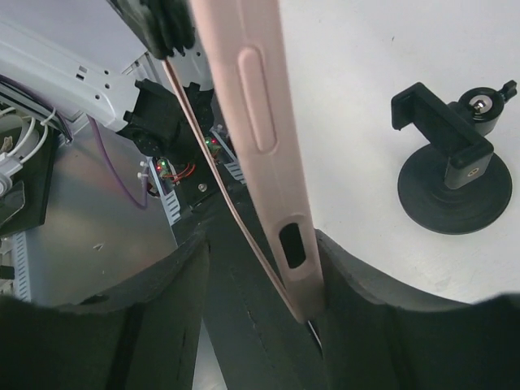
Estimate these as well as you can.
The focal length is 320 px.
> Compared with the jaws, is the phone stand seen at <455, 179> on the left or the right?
Right.
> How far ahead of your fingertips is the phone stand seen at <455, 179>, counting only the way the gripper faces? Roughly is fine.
6 centimeters.
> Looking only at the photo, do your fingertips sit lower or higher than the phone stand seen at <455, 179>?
Lower.
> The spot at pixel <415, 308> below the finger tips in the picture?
Yes.
